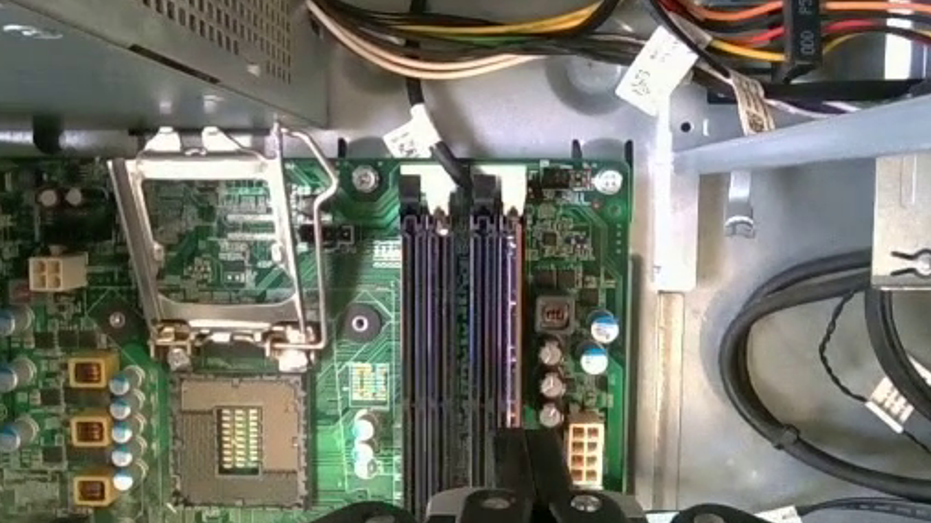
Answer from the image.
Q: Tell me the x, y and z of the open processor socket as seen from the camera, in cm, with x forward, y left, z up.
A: [22.3, 7.3, -5.7]
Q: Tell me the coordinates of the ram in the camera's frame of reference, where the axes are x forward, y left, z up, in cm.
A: [21.3, -0.4, -2.5]
